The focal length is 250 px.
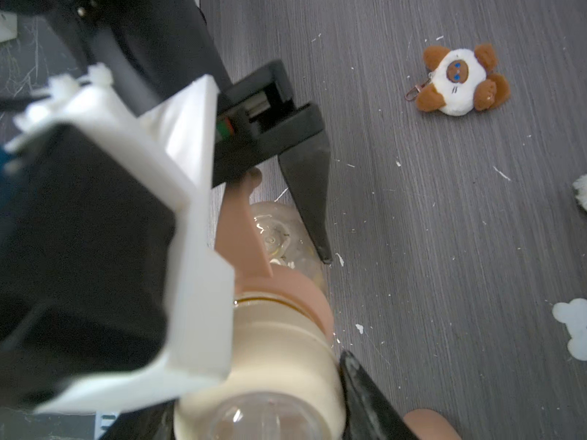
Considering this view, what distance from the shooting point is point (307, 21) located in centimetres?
36.5

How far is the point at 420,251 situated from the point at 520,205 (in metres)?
0.123

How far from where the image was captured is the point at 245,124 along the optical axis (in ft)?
0.302

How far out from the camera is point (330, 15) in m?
0.365

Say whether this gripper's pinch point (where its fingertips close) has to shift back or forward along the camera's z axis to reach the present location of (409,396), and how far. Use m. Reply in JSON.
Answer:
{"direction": "forward", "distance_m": 0.184}

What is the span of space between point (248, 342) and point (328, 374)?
0.091 feet

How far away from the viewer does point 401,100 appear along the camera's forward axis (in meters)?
0.340

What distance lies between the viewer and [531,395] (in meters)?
0.279

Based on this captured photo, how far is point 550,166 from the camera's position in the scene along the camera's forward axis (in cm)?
32.3

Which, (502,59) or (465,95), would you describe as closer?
(465,95)

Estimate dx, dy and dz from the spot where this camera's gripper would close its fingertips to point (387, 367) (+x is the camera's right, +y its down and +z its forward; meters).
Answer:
(0.111, 0.100, 0.189)

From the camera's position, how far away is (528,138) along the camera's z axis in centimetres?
32.9

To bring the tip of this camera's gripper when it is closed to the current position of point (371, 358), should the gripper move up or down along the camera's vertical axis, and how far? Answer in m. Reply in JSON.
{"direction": "down", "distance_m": 0.093}

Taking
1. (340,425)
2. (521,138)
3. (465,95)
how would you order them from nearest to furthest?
(340,425)
(465,95)
(521,138)

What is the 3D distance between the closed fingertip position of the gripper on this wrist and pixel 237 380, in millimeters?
28

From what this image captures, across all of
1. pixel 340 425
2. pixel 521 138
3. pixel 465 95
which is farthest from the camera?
pixel 521 138

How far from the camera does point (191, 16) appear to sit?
0.309ft

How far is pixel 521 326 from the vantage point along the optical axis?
0.291 meters

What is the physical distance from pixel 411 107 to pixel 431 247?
0.168 meters

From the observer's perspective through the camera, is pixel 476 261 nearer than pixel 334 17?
Yes

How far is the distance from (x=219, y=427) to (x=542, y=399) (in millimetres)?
362

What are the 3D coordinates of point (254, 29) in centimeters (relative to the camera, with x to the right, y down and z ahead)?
(-5.9, -26.4, 36.4)

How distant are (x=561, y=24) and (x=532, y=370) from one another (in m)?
0.396

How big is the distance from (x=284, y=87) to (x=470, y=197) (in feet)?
1.018

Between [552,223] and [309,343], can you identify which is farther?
[552,223]

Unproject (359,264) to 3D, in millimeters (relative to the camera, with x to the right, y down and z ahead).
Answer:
(76, 50, 303)

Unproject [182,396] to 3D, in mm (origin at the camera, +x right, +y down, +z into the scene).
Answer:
(-35, 51, 73)
